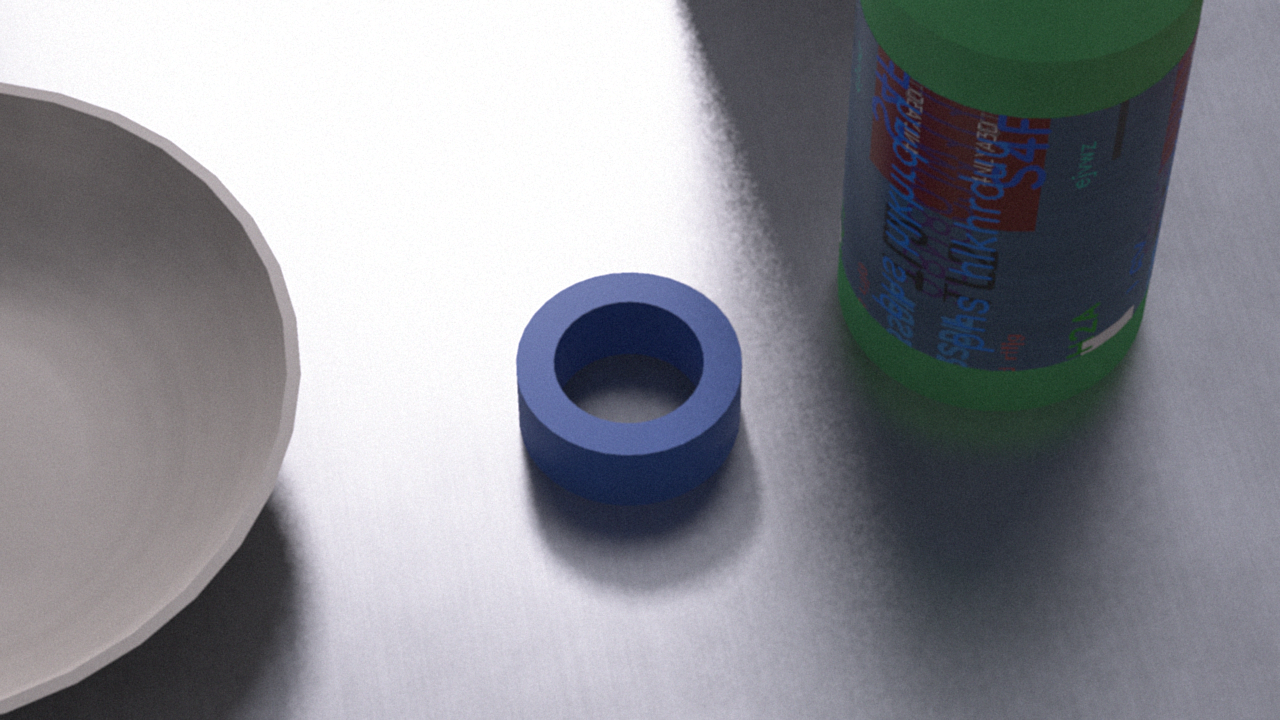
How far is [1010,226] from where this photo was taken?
0.693 m

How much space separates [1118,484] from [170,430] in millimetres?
203

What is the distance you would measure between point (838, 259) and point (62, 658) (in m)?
0.197

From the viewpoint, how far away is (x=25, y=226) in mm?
760

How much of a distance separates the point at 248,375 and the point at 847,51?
6.77 inches

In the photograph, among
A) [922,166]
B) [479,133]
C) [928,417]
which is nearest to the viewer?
[922,166]

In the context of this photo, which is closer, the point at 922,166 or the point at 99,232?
the point at 922,166

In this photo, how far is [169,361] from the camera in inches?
29.19

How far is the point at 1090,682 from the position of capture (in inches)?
27.74

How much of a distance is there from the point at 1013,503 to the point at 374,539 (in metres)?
0.136

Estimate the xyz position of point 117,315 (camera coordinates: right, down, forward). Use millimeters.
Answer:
(-114, -10, 751)

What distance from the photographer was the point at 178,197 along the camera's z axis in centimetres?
74.6

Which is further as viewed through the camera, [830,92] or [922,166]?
[830,92]

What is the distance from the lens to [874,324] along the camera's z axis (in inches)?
29.23

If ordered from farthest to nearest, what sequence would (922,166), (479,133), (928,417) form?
(479,133), (928,417), (922,166)

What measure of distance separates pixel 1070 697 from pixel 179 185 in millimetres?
220

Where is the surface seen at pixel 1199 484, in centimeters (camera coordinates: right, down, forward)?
(11.9, 2.7, 73.3)

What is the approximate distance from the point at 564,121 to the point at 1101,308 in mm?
141

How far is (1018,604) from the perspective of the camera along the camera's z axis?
2.349 ft

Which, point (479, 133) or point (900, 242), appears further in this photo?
point (479, 133)

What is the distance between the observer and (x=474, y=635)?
71.2 cm

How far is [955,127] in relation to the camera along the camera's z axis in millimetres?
674

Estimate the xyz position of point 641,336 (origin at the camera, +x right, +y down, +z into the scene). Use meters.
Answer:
(0.000, -0.005, 0.749)
